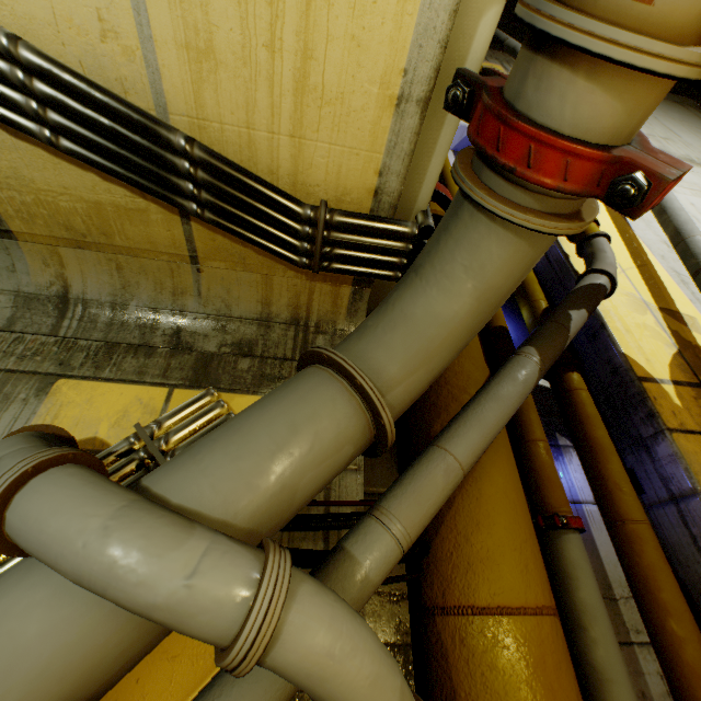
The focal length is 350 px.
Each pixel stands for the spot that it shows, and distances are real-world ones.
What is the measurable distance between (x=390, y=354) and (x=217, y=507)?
955mm

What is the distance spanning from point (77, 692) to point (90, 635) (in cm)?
15

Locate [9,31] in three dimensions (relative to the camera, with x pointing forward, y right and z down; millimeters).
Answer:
(1344, -1308, -1224)

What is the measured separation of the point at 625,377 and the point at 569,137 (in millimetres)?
2744

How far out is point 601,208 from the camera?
491 centimetres

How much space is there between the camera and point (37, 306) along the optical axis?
2.31 meters

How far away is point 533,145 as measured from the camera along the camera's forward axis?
1175 millimetres

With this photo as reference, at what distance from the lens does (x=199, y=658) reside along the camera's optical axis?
1.50 m

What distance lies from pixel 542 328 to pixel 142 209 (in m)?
2.76

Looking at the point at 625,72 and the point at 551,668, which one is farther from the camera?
the point at 551,668

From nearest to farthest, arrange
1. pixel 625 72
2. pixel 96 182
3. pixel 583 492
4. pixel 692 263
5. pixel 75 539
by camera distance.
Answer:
pixel 75 539
pixel 625 72
pixel 96 182
pixel 583 492
pixel 692 263

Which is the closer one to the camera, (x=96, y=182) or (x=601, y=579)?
(x=96, y=182)

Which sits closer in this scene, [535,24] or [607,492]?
[535,24]

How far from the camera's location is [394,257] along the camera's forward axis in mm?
2139

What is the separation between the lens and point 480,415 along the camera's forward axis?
2.01 meters

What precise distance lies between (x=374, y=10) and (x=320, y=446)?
1.70 m

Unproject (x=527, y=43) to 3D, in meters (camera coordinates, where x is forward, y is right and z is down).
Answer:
(1.18, 0.60, -1.04)

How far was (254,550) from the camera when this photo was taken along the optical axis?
3.48 feet

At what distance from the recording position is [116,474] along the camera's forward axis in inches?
70.6

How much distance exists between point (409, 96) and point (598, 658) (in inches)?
115

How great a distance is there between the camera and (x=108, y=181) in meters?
1.87

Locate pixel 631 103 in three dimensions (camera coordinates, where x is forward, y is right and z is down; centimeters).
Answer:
(109, 87, -77)

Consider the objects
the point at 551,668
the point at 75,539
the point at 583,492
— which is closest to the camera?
the point at 75,539
